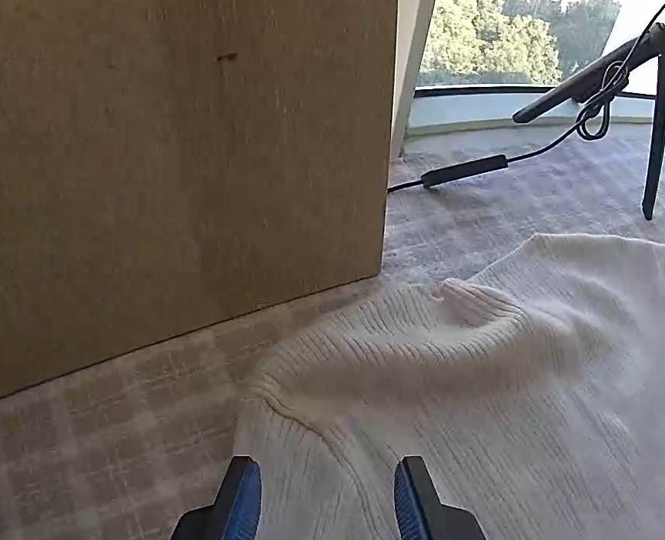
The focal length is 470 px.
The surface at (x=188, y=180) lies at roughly 0.222 m from the camera.
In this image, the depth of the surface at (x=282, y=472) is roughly 0.224 m.
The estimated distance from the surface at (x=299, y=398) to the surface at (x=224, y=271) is 0.083 m.
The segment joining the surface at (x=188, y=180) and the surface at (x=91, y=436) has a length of 0.154 m.
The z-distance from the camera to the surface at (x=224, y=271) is 0.264 m.
